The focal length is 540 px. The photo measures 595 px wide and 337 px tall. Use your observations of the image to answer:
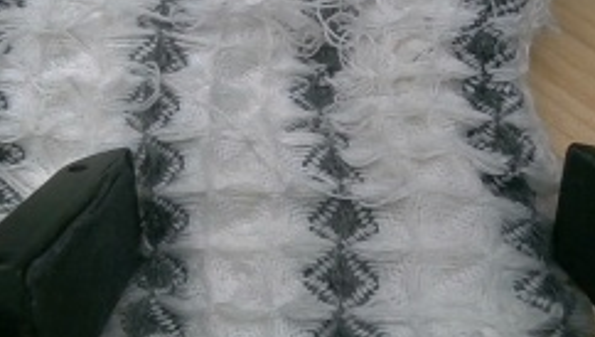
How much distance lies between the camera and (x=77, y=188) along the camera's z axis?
0.076m

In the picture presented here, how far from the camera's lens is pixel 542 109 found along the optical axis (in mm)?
100

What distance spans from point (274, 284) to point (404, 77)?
45 mm

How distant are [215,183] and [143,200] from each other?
0.043ft

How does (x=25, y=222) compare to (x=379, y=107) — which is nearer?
(x=25, y=222)

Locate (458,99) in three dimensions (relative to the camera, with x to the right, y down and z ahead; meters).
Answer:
(0.030, -0.013, 0.099)

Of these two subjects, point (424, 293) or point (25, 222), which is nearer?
point (25, 222)

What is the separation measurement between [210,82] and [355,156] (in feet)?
0.102

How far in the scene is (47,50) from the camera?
0.341ft

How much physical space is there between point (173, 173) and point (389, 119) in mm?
41

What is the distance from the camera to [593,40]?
0.402 ft

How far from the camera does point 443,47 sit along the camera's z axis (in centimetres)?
10.2

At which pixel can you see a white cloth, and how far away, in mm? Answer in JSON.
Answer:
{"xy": [301, 65], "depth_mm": 104}

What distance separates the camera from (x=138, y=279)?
0.304ft

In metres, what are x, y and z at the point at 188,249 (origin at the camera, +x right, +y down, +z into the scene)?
(-0.019, 0.014, 0.093)

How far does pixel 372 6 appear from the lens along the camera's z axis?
4.20 inches

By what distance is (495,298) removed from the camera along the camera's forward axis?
0.089m
